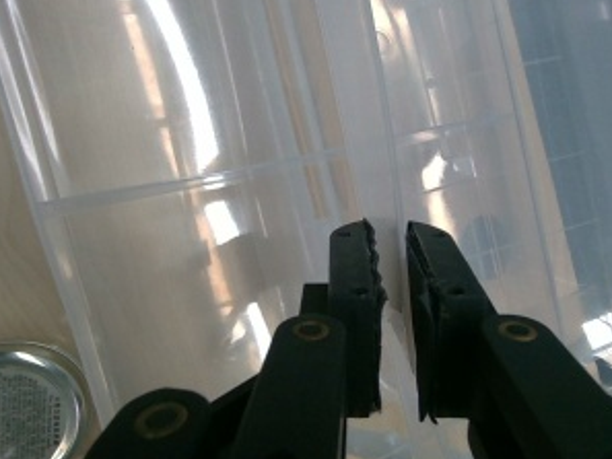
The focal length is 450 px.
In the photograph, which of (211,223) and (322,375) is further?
(211,223)

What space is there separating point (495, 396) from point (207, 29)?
0.890 feet

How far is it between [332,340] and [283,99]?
0.811 ft

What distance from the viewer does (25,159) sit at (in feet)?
0.80

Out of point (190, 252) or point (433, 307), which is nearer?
point (433, 307)

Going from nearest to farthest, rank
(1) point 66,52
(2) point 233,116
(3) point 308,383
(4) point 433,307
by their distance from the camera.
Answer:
(3) point 308,383 → (4) point 433,307 → (1) point 66,52 → (2) point 233,116

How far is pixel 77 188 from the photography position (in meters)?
0.25

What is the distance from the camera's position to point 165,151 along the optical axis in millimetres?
268

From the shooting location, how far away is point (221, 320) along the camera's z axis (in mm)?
275

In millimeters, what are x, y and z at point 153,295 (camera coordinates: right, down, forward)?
(-85, 37, 261)

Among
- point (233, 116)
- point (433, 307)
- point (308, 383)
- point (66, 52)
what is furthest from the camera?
point (233, 116)

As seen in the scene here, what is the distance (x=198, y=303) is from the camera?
27.1cm

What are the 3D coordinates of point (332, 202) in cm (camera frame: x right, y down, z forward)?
(1.8, -1.8, 29.5)

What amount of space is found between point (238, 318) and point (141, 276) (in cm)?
6.1

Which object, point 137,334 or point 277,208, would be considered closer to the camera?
point 137,334

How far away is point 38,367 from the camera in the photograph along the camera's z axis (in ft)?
0.72

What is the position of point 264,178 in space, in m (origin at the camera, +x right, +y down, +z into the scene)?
(-0.025, -0.033, 0.289)

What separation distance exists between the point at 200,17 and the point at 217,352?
202mm

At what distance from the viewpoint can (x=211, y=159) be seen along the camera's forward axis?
280 mm

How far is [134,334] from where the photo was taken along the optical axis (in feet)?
0.83

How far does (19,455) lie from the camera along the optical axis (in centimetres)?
21.5

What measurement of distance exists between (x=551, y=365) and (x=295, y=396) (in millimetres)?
39

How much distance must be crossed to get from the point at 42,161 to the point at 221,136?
0.10 meters
